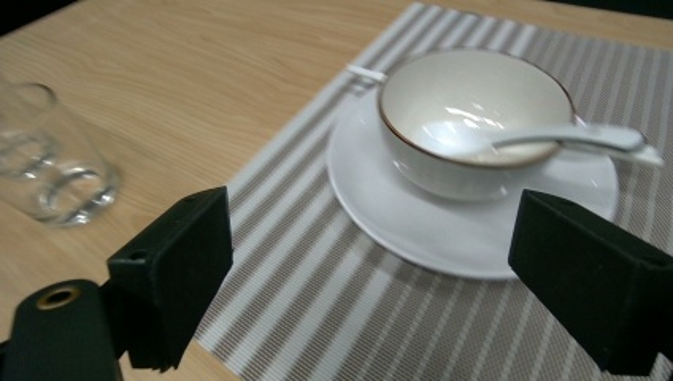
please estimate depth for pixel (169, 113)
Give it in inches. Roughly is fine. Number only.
14
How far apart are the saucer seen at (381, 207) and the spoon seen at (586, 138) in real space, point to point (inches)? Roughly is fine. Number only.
5
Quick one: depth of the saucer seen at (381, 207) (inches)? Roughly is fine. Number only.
10
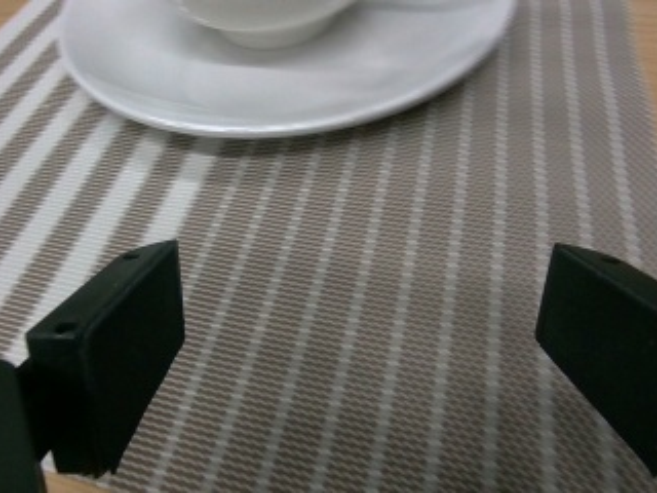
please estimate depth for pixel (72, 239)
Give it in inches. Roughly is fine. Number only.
6
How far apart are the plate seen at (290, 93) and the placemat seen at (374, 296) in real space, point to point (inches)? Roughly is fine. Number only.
4
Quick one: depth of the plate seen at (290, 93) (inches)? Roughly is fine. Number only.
7
